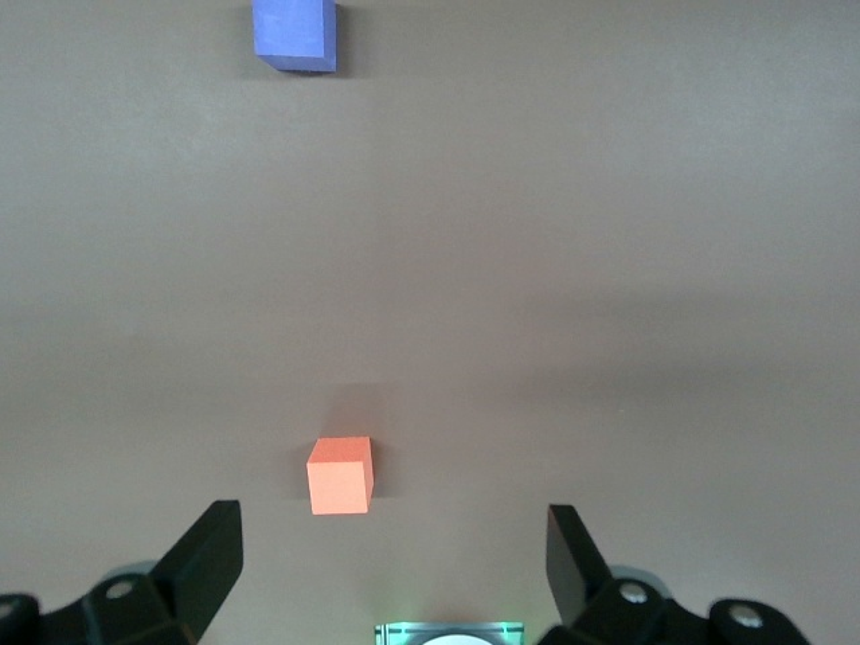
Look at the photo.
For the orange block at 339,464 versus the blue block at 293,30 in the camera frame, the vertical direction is down.
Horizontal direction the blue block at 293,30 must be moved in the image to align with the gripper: right.
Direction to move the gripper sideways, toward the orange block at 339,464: left.
